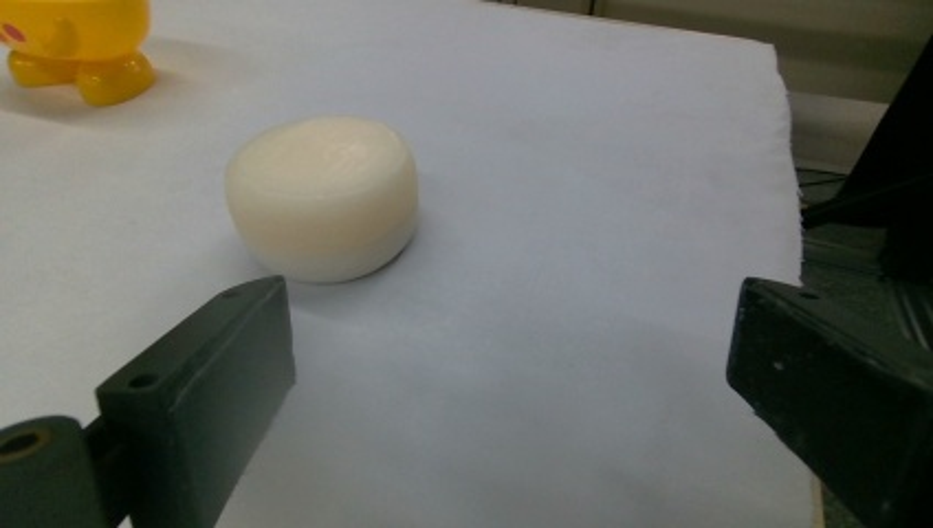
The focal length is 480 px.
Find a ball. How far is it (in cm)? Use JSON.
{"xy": [324, 199], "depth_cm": 14.9}
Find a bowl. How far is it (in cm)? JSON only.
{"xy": [73, 42], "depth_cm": 24.6}
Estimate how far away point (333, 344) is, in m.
0.152
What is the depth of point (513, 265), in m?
0.178
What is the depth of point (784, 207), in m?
0.204
